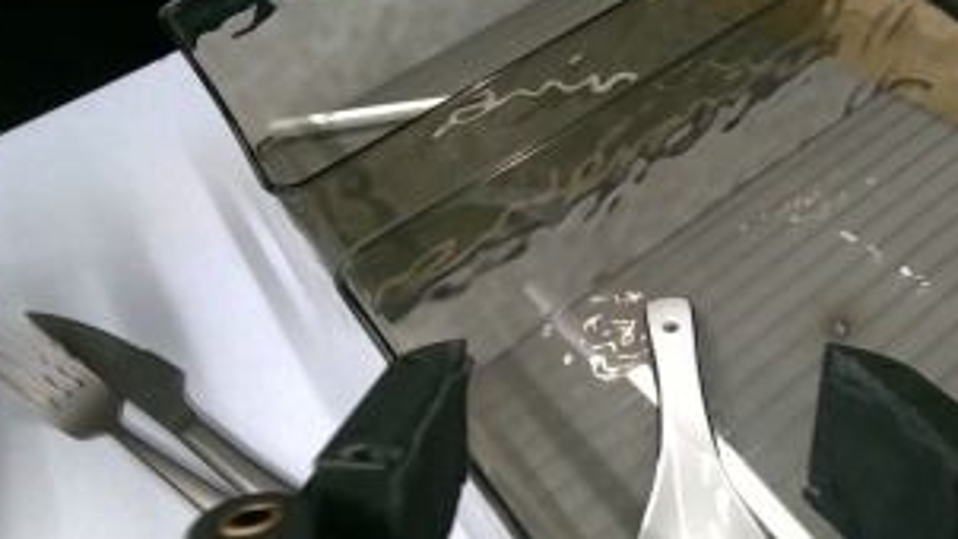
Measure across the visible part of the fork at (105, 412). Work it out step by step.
Real span ≈ 2.0 cm
Edges: (84, 438), (118, 397)
Span in pixels = √((118 - 84)² + (438 - 397)²) = 53 px
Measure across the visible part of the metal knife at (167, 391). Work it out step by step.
Real span ≈ 2.0 cm
Edges: (148, 414), (182, 373)
Span in pixels = √((182 - 148)² + (414 - 373)²) = 53 px
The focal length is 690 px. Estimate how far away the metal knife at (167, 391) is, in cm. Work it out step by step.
Distance from the camera = focal length · real span / span in pixels = 690 · 2.0 / 53 = 26.0 cm
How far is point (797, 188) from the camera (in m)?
0.279
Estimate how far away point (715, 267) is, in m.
0.264
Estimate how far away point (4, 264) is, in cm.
34.0
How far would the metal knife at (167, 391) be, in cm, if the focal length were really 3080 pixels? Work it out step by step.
Distance from the camera = focal length · real span / span in pixels = 3080 · 2.0 / 53 = 116.2 cm
